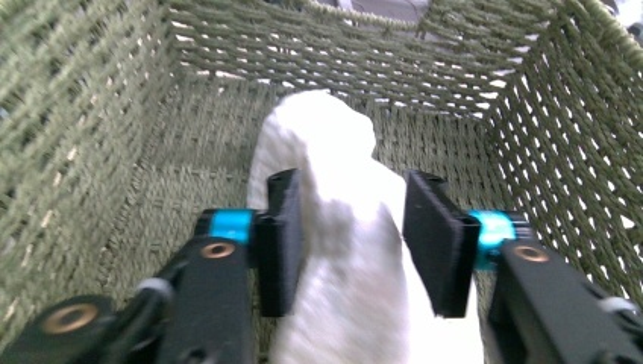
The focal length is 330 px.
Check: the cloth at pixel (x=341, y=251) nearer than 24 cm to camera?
yes
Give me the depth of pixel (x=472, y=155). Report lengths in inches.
10.5
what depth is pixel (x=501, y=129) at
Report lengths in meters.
0.268
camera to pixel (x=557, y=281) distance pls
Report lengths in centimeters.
6.0
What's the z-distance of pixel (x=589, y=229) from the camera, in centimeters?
18.7
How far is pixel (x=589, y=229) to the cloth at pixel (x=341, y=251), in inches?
6.6
